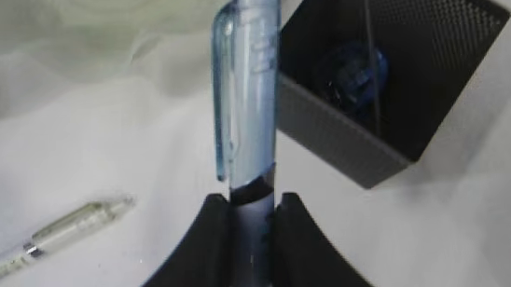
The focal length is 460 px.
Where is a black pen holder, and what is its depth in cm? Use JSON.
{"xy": [326, 124], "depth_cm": 20.0}
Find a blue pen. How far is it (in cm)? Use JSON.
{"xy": [249, 91], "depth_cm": 10.4}
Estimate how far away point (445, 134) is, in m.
0.279
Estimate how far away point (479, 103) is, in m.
0.282
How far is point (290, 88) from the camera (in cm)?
18.9
